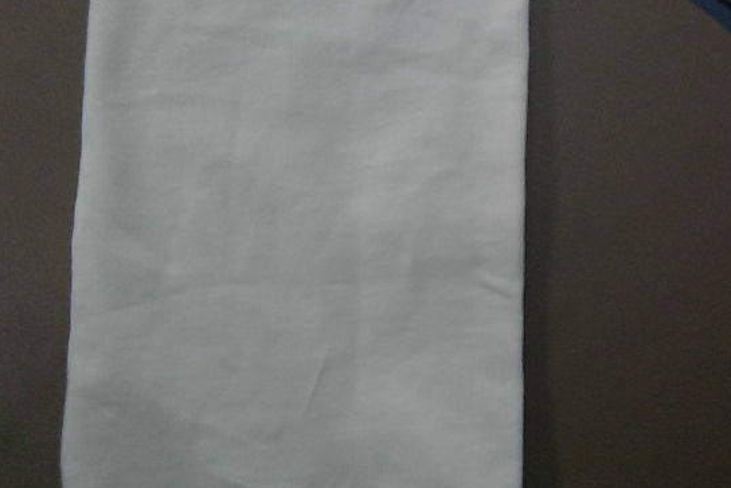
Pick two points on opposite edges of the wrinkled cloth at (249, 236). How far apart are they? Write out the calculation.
True size ≈ 12.3 cm
Edge pixels: (74, 234), (520, 241)
Size in the image = √((520 - 74)² + (241 - 234)²) = 446 px
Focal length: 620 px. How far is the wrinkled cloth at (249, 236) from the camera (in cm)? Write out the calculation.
Depth = focal length × true size / size in the image = 620 × 12.3 / 446 = 17.1 cm
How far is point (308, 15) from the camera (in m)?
0.177
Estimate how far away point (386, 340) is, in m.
0.162
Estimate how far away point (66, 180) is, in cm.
17.8
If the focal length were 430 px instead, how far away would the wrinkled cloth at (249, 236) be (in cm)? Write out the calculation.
Depth = focal length × true size / size in the image = 430 × 12.3 / 446 = 11.9 cm
